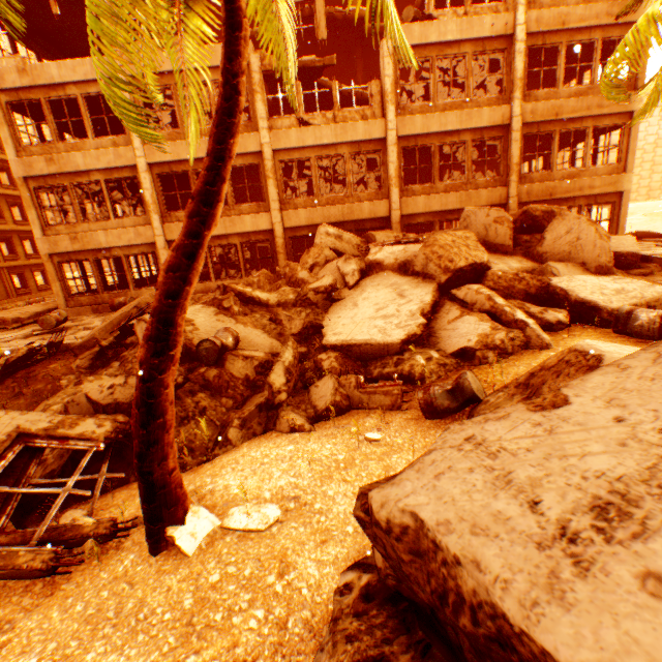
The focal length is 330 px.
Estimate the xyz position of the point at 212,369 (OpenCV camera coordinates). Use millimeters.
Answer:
(-2309, 756, 6453)

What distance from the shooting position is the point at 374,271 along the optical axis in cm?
1062

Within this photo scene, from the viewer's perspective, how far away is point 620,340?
5.81 m

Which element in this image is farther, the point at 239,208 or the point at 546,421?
the point at 239,208

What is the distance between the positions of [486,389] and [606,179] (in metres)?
14.4

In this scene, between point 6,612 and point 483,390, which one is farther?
point 483,390

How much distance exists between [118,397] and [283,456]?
2722 millimetres

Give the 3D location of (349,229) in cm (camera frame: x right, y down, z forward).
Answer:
(78, -441, 1432)

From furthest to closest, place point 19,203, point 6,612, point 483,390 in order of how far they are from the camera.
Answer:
point 19,203 → point 483,390 → point 6,612

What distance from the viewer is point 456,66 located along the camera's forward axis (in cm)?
1496

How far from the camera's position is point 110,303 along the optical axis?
14.2 meters

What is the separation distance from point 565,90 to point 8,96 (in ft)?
70.7

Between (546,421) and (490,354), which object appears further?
(490,354)

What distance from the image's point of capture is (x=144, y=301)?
30.8 ft

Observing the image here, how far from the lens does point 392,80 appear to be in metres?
12.7

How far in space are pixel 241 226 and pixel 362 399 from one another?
1073 cm

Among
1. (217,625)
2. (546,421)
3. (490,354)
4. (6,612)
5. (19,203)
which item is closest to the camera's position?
(546,421)

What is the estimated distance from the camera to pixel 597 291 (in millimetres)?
6852

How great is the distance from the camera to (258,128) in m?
13.1

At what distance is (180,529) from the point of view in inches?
124

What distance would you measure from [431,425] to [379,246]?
714cm

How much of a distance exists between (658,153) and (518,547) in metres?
82.8

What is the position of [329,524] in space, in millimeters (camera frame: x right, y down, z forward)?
(-15, 1897, 3238)
